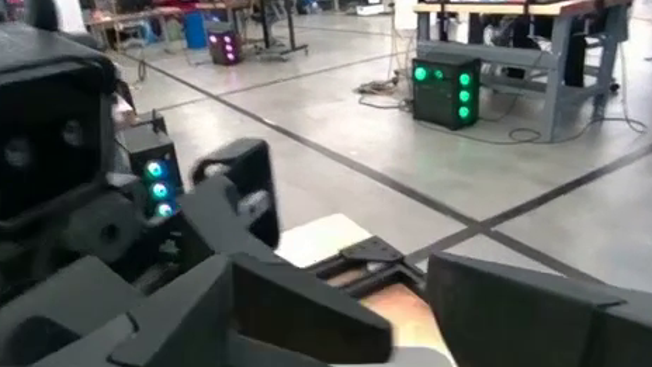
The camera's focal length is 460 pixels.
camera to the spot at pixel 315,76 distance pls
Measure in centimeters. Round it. 516 centimeters
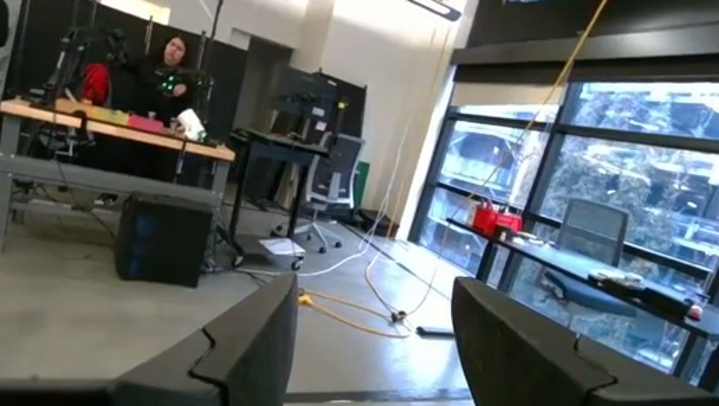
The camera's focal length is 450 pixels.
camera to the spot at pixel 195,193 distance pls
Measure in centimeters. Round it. 265 centimeters
